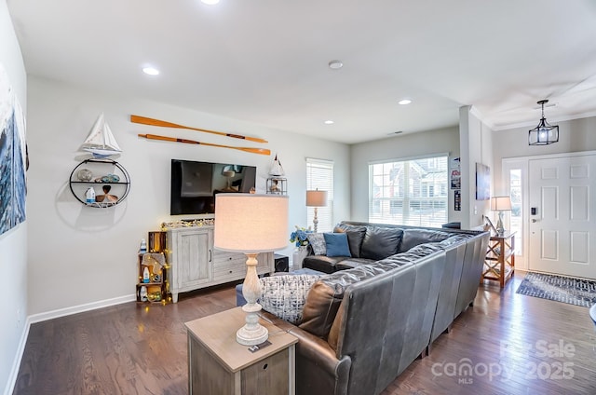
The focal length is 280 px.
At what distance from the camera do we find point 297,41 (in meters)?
2.39

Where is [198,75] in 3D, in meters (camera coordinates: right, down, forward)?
(-1.08, -1.32, 3.07)

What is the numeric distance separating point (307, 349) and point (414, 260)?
0.96 meters

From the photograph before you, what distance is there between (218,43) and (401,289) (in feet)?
7.85

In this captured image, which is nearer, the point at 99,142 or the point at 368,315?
the point at 368,315

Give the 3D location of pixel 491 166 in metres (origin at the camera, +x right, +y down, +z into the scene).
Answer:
(3.62, -0.58, 5.30)

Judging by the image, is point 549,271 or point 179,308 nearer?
point 179,308

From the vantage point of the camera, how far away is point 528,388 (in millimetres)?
2002

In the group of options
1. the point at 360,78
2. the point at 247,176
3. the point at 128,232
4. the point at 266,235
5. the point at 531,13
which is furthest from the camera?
the point at 247,176

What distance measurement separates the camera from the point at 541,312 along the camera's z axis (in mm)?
3256

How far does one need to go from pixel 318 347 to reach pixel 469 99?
3867 millimetres

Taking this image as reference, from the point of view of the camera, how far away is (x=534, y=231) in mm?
5027

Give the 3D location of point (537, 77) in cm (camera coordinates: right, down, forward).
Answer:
(266, -133, 314)

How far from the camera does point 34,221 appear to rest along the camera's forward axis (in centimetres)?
308

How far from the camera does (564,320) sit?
3053 millimetres

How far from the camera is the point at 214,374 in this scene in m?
1.38

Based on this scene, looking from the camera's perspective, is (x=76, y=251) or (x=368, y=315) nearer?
(x=368, y=315)

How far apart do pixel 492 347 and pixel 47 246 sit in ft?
15.2

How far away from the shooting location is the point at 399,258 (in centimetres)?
201

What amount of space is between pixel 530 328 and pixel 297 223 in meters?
3.80

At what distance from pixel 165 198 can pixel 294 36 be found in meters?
2.85

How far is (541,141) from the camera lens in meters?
4.06

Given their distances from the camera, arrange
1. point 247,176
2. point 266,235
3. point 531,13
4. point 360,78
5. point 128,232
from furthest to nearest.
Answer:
1. point 247,176
2. point 128,232
3. point 360,78
4. point 531,13
5. point 266,235
